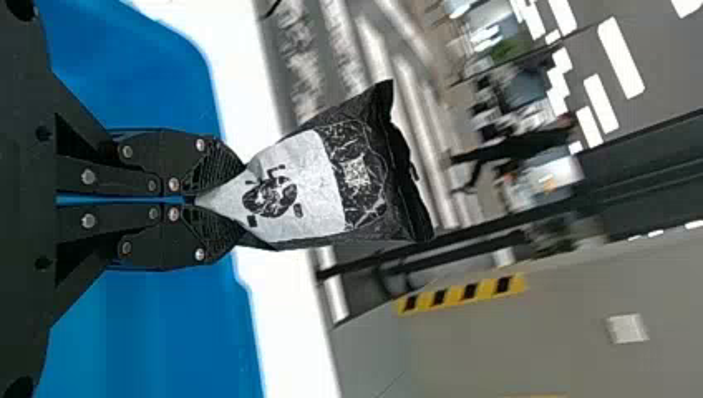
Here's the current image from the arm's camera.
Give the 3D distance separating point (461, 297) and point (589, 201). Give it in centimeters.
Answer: 105.5 cm
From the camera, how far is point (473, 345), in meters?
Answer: 1.996 m
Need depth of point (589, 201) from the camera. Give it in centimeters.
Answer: 117.0 cm
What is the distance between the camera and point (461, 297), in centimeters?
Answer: 204.9 cm
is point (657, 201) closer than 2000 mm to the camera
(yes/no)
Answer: yes
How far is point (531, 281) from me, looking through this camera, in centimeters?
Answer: 189.5 cm
